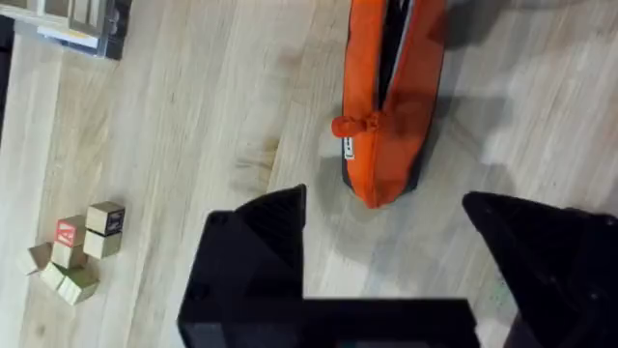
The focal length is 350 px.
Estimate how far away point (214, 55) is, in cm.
40.9
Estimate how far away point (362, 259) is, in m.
0.387
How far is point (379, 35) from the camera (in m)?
0.267
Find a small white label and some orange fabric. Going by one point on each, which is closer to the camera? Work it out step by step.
Small white label: at (349, 154), depth ≈ 32.4 cm
Orange fabric: at (387, 130), depth ≈ 27.8 cm
Compare the depths: 27.8 < 32.4
Answer: orange fabric
